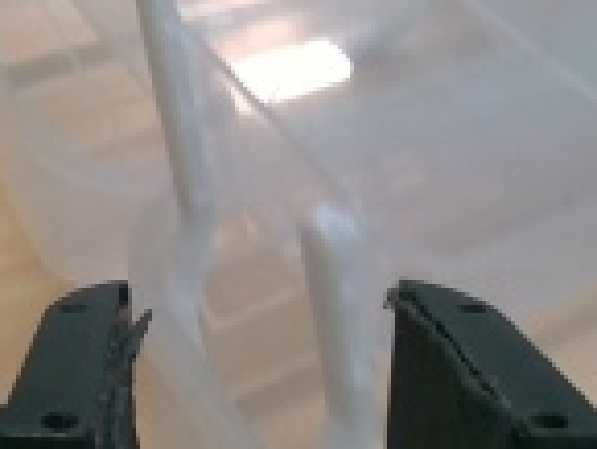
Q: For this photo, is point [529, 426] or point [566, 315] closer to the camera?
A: point [529, 426]
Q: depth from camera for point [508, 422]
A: 79 mm
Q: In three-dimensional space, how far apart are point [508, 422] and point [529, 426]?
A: 2 mm
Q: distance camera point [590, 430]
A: 77 mm
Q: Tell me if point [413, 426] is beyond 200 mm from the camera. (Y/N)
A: N
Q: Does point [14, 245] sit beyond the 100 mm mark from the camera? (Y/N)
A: Y
